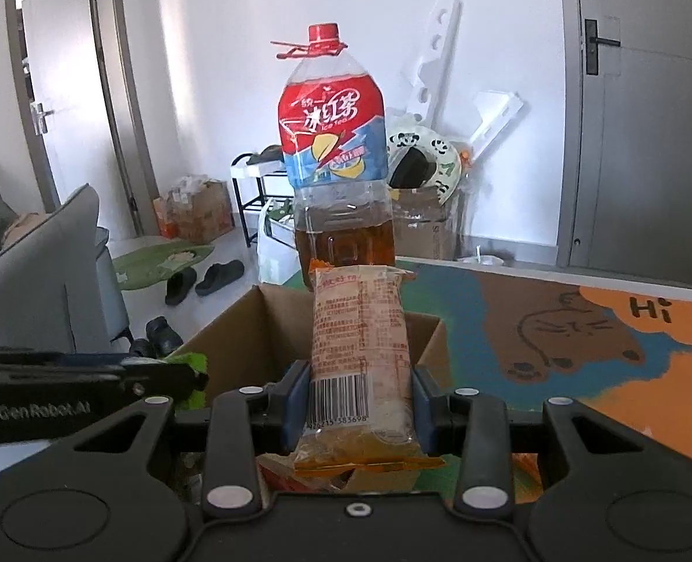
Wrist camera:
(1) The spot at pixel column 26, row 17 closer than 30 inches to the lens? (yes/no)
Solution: No.
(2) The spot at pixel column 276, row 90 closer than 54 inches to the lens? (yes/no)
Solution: No.
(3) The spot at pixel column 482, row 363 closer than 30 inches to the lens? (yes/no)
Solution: Yes.
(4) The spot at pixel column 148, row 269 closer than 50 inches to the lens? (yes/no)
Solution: No.
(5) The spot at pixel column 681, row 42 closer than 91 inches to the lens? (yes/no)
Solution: Yes.
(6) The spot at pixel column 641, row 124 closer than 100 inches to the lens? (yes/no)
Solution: Yes.
